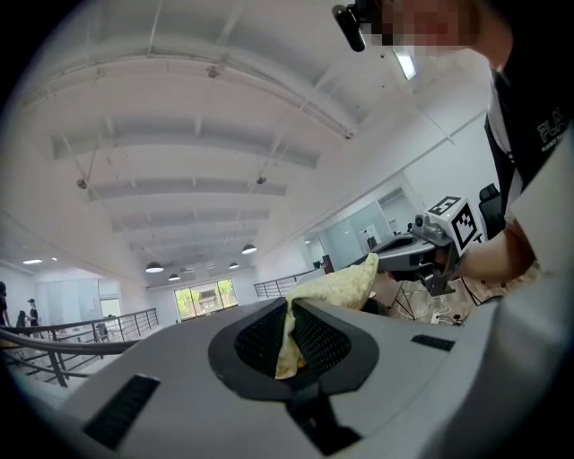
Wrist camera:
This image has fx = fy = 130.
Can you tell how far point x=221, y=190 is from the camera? around 350 cm
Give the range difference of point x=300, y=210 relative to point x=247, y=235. around -200 cm
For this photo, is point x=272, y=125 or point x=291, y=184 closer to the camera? point x=272, y=125
